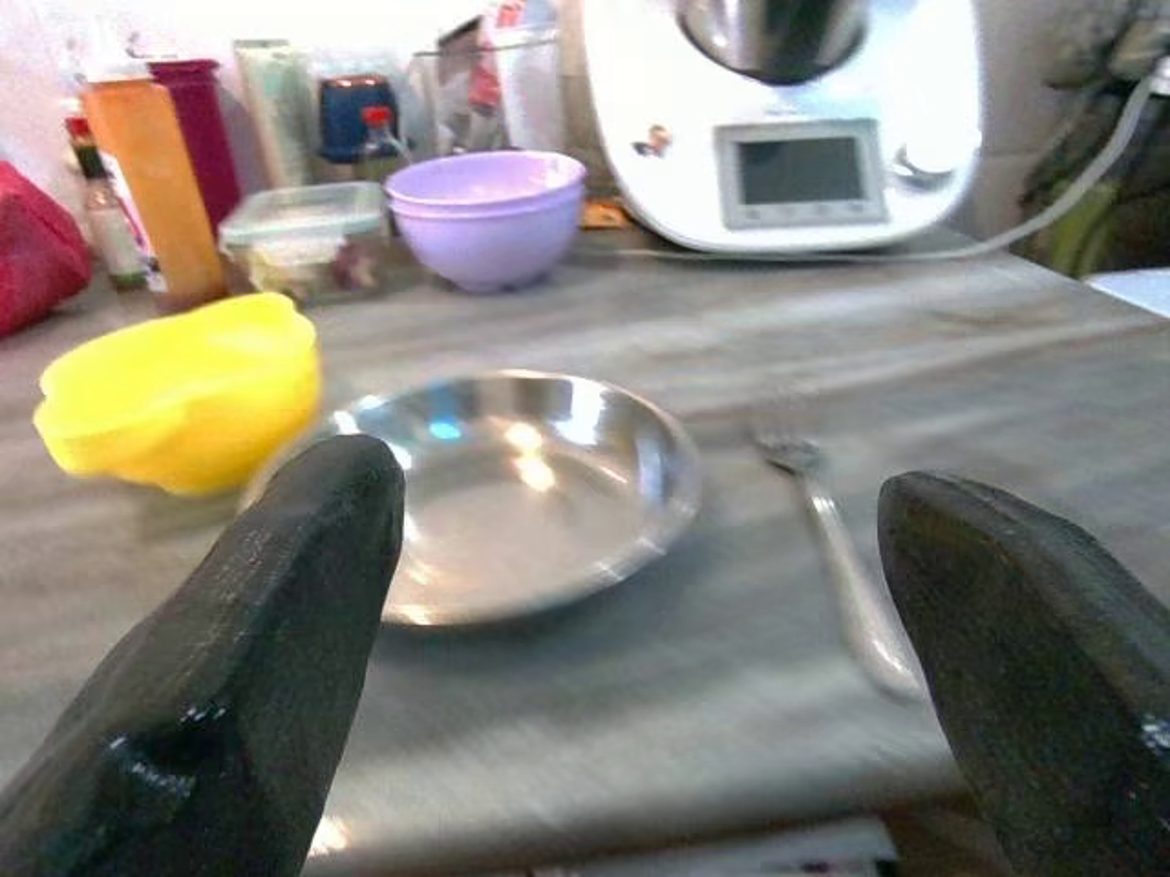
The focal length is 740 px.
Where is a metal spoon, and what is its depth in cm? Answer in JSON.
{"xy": [874, 631], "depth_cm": 24.1}
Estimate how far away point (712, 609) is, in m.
0.25
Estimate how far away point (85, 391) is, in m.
0.31
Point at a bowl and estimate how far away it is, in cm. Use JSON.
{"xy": [485, 218], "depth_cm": 48.6}
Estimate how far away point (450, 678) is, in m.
0.23
